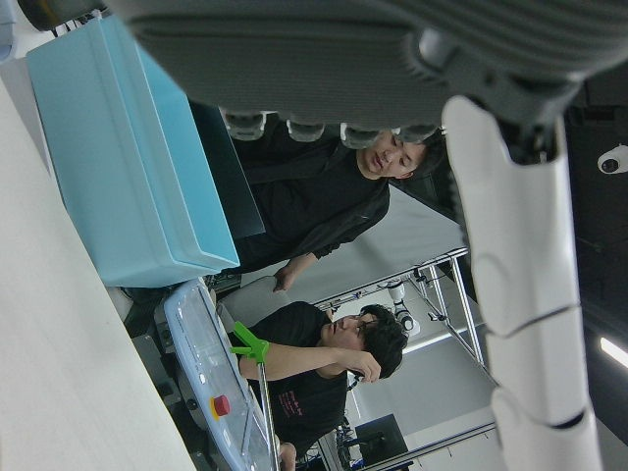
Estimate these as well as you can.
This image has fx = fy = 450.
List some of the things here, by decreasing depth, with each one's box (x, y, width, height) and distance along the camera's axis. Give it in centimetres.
1. red emergency stop button: [210, 394, 21, 26], 67.7 cm
2. light blue plastic bin: [27, 18, 211, 270], 51.9 cm

